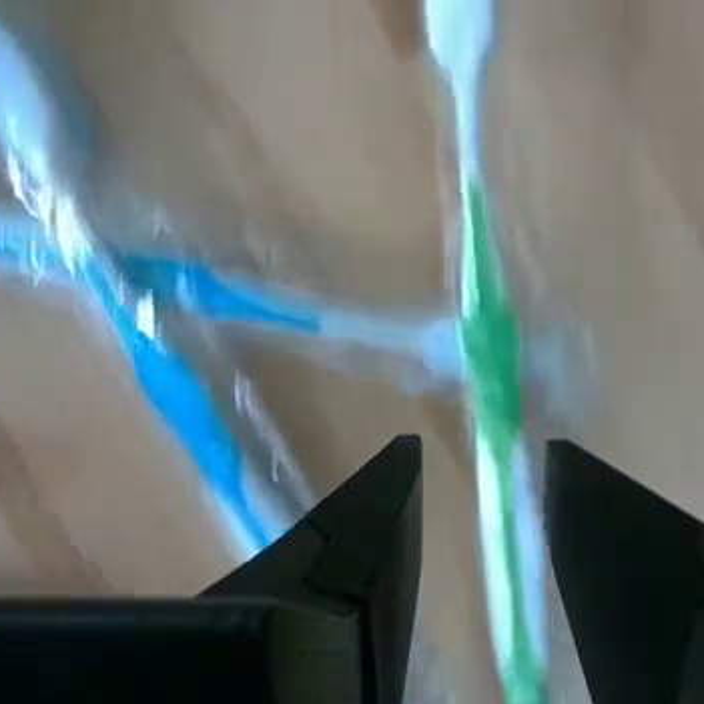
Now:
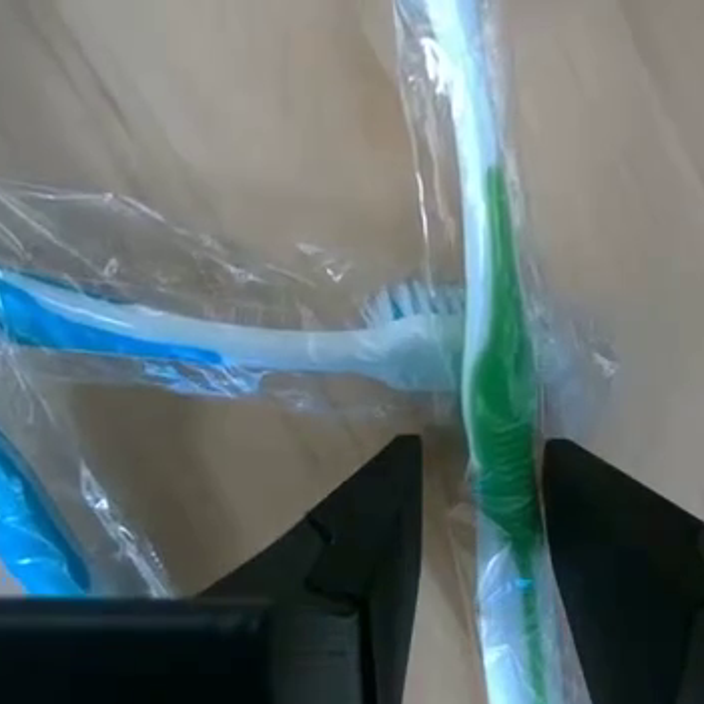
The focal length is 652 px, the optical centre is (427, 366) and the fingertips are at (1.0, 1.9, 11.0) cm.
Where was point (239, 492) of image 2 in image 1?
[341, 422]
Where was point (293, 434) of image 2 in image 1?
[373, 389]
